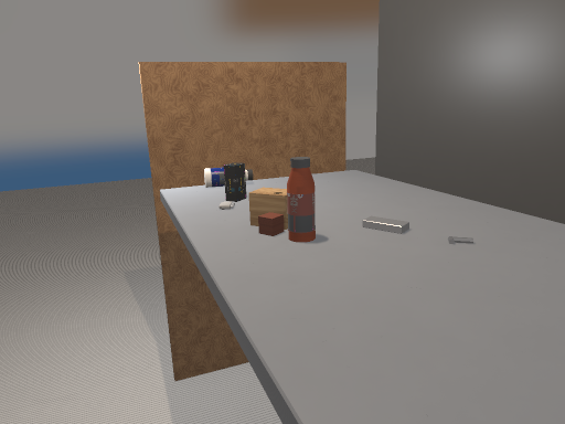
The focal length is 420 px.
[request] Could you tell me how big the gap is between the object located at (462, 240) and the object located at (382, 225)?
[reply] 2.8 inches.
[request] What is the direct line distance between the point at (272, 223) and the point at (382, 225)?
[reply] 7.2 inches.
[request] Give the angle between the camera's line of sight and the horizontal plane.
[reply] 15 deg.
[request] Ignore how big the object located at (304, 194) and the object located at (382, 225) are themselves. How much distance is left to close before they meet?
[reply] 3.7 inches.
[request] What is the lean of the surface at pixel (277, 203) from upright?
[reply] 0 deg.
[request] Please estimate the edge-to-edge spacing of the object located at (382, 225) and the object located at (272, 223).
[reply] 5.3 inches.
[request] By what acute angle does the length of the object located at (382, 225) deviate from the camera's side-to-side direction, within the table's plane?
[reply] 38 deg.
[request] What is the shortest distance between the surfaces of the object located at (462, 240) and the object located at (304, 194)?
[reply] 7.8 inches.
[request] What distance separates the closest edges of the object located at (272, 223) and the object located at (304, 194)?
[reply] 0.9 inches.
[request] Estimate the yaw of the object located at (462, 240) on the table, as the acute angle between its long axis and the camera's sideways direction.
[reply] 16 deg.
